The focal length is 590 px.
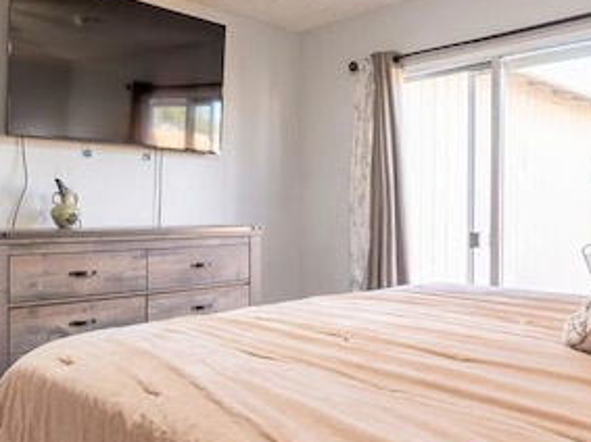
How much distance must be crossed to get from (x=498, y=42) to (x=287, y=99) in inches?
57.3

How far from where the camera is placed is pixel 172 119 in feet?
11.3

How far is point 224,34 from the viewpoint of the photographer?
3750 mm

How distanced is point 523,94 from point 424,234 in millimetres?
1009

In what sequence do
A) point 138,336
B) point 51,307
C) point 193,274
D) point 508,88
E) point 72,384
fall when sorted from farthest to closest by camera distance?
1. point 508,88
2. point 193,274
3. point 51,307
4. point 138,336
5. point 72,384

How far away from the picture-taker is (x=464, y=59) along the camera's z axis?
3.69 m

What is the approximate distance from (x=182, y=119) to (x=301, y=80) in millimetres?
1245

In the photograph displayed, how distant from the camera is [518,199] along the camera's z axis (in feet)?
12.0

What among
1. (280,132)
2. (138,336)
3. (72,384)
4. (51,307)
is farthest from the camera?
(280,132)

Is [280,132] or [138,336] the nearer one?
[138,336]

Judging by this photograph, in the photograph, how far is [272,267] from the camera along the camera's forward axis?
4.28 metres

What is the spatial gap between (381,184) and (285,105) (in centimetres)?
97

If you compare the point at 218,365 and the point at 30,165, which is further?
the point at 30,165

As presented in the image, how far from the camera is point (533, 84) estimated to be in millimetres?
3620

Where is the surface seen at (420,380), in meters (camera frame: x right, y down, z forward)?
(0.22, 0.29, 1.13)

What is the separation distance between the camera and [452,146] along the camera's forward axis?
3892 millimetres

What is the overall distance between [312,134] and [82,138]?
72.7 inches

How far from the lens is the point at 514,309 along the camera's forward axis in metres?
1.94

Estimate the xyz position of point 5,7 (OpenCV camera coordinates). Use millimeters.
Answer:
(-1455, -1072, 2754)

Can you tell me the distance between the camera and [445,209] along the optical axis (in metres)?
3.92

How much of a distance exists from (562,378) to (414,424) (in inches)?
15.7

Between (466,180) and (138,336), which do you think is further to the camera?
(466,180)

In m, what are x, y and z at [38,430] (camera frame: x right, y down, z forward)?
(-0.52, 0.42, 1.12)
